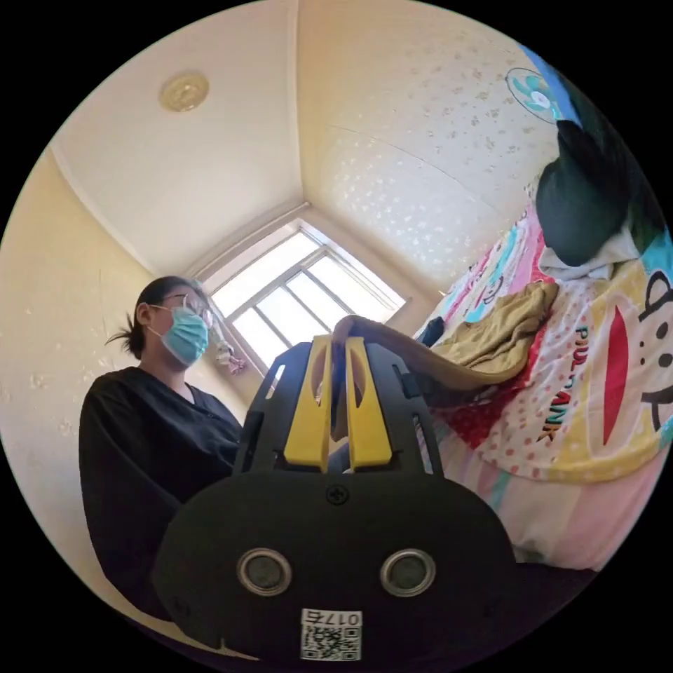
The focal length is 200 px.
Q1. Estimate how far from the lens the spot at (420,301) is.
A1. 2404 millimeters

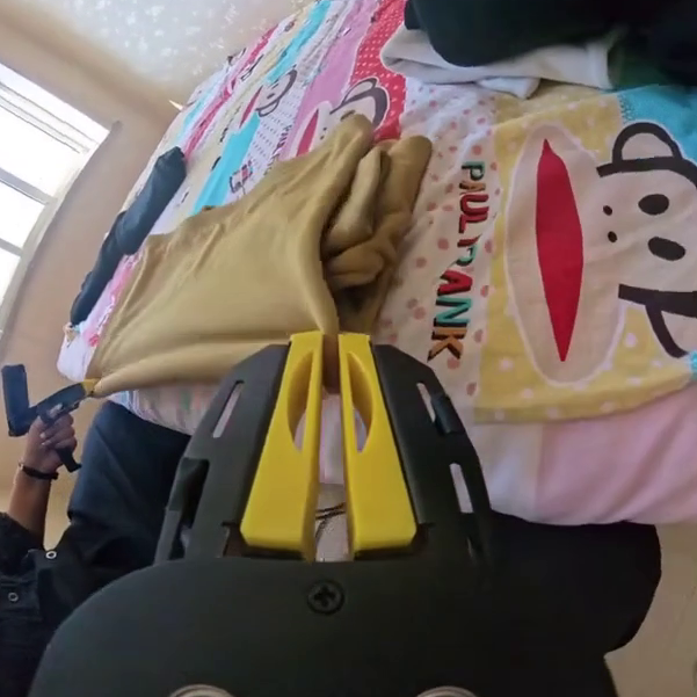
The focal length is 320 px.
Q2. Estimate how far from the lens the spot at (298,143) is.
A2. 465 millimeters

